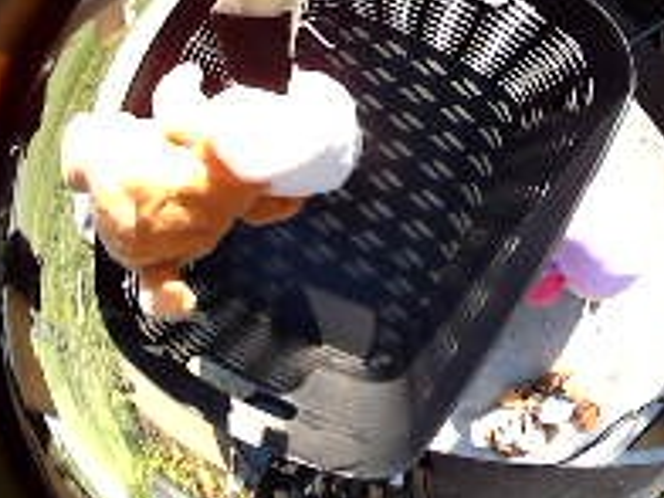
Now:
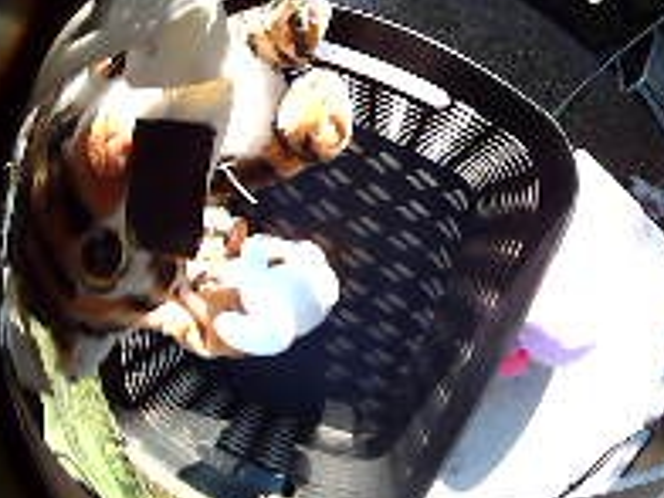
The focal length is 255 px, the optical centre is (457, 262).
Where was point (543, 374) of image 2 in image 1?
[572, 316]
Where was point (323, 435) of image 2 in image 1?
[333, 356]
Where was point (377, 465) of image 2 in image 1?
[390, 389]
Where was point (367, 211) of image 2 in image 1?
[410, 108]
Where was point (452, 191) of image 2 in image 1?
[496, 102]
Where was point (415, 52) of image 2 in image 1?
out of view
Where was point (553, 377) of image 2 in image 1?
[581, 322]
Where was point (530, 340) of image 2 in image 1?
[568, 263]
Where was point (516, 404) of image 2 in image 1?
[542, 344]
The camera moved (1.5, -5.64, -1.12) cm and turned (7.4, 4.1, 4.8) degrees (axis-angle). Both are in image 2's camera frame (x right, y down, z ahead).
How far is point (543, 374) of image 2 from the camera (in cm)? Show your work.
In image 1: (572, 316)
Lens distortion: too large to triangulate
Estimated depth: about 33.0 cm
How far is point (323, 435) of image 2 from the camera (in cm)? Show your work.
In image 1: (333, 356)
Lens distortion: too large to triangulate
Estimated depth: about 24.1 cm
